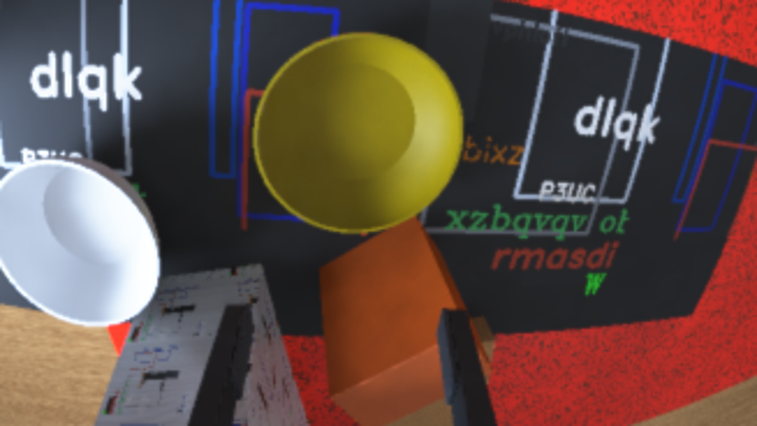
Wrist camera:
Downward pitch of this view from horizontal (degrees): 60°
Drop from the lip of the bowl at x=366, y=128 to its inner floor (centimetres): 2.5 cm
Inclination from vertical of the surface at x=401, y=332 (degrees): 0°
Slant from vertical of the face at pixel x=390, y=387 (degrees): 89°
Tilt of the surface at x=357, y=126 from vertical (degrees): 90°
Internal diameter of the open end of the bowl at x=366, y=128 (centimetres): 9.7 cm
